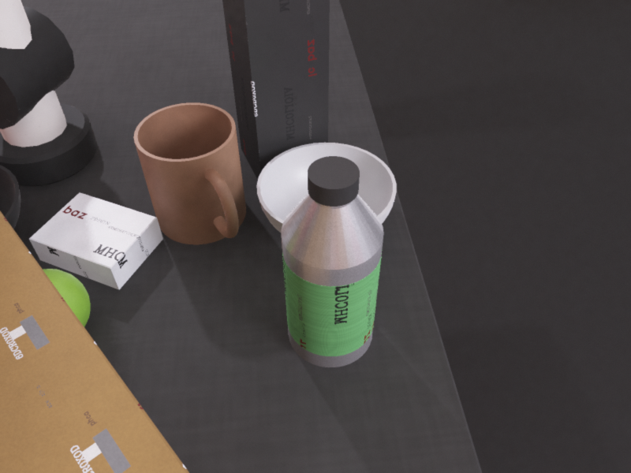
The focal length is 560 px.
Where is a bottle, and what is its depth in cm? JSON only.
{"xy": [331, 266], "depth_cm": 33.5}
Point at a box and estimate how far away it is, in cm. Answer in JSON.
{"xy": [98, 240], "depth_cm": 46.7}
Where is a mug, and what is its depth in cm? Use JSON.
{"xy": [196, 177], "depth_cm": 44.8}
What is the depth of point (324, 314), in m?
0.368
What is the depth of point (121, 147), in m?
0.601
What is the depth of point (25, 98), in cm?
49.6
